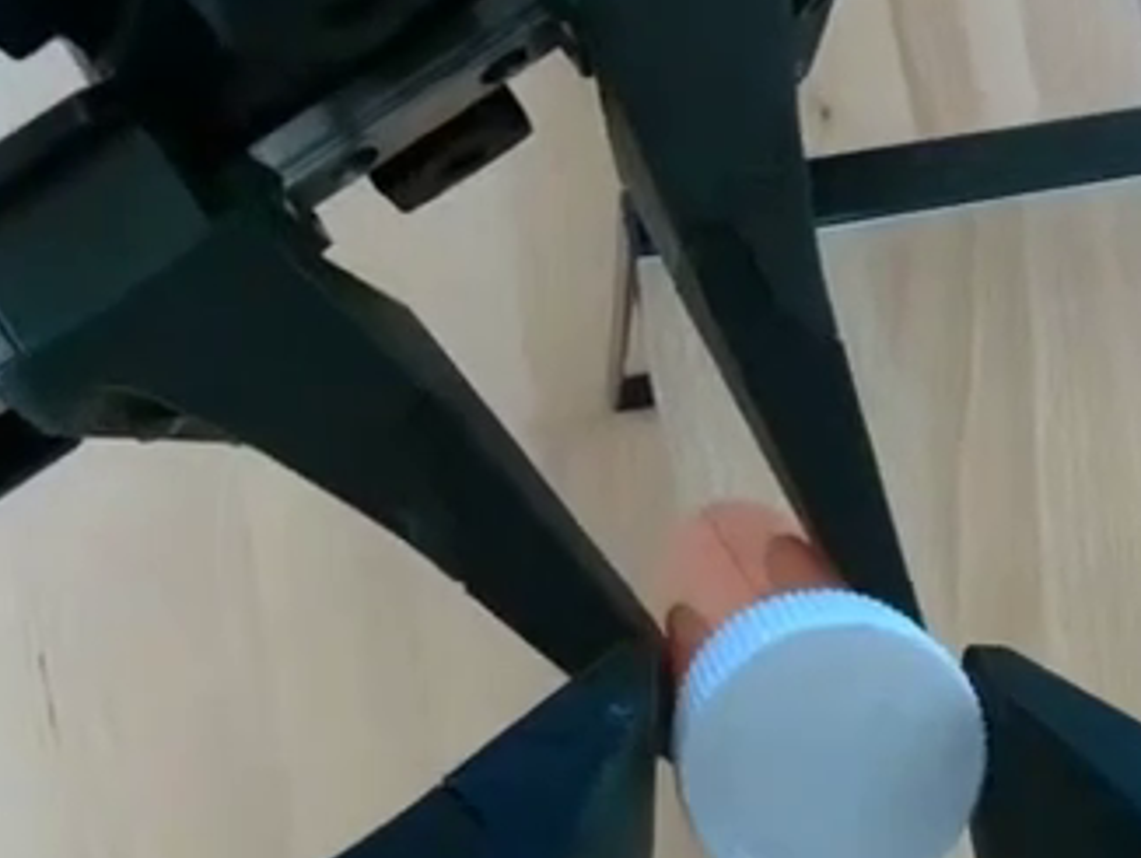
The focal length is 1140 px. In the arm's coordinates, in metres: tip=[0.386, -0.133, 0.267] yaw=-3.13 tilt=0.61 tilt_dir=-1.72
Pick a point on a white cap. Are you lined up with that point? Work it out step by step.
White cap: at (834, 744)
Spot straight below the gripper: (804, 690)
Error right in the image ≈ -0.001 m
Error up in the image ≈ -0.006 m
Image right, in the arm's axes = (cos(yaw), sin(yaw)) = (cos(-3.13), sin(-3.13)) = (-1.000, -0.012)
Image up, in the arm's axes = (-sin(yaw), cos(yaw)) = (0.012, -1.000)
Move = error right × image right + error up × image up = -0.001 × (-1.000, -0.012) + (-0.006) × (0.012, -1.000) = (0.001, 0.006) m
Target = tip + move = (0.386, -0.133) + (0.001, 0.006) = (0.387, -0.127) m
Distance to move = √(0.001² + 0.006²) = 0.006 m
Lined up (within 0.02 m)? 0.006 < 0.02, so yes
